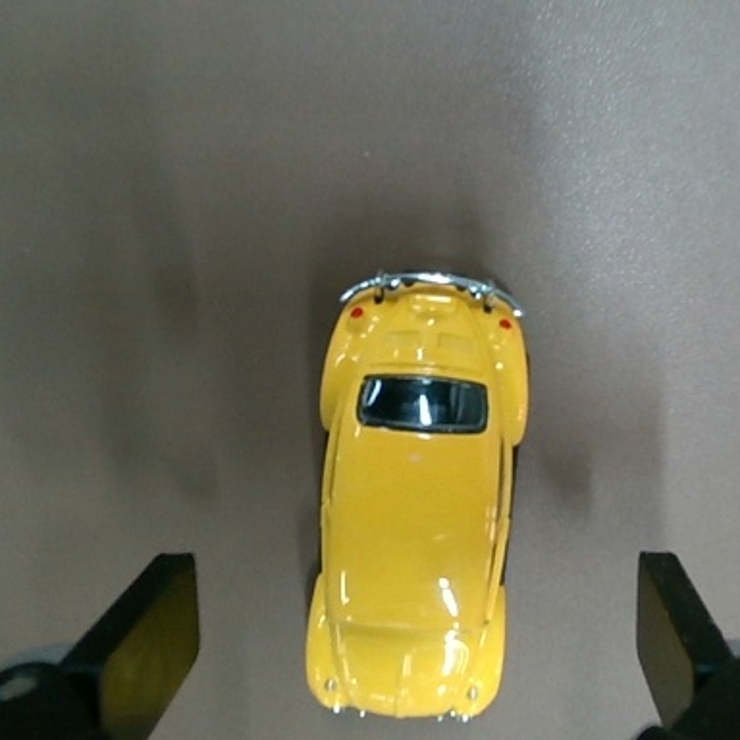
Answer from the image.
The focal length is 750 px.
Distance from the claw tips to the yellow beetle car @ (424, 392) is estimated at 5 centimetres.
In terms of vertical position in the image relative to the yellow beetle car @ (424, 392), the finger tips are further down.
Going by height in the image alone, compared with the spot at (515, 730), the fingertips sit higher.
